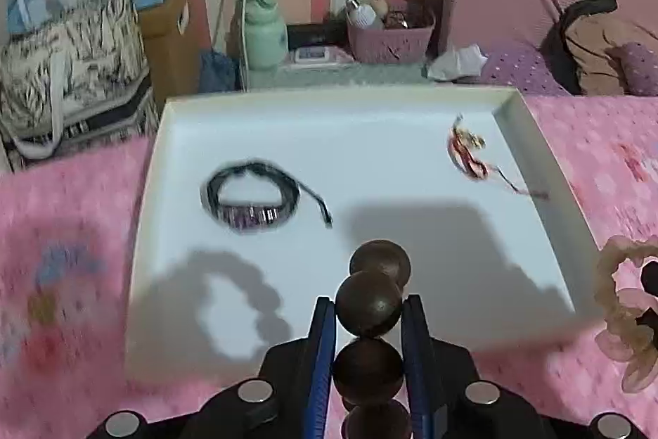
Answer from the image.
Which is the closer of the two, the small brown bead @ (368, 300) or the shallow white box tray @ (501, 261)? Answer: The small brown bead is closer to the camera.
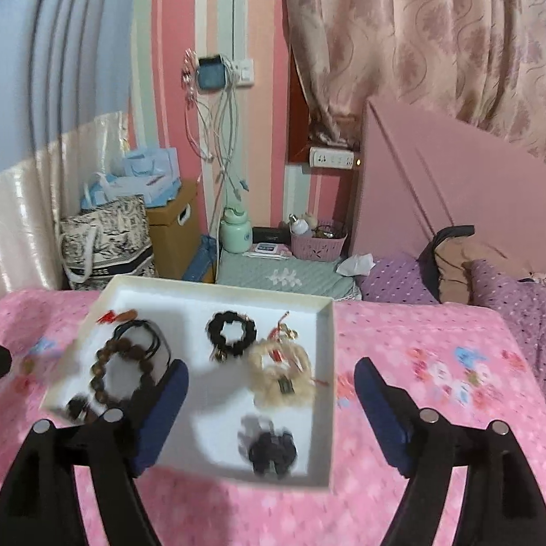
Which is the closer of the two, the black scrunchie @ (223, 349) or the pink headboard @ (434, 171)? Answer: The black scrunchie is closer to the camera.
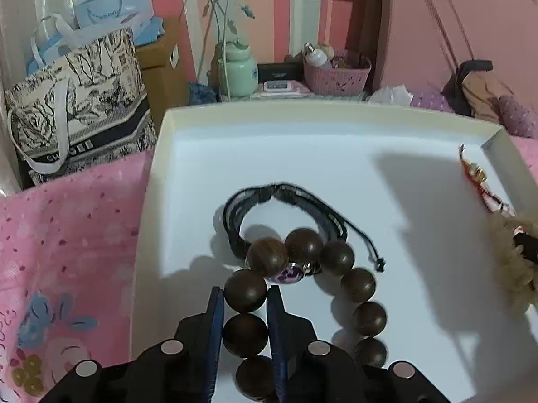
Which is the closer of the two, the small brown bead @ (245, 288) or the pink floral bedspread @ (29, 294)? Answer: The small brown bead is closer to the camera.
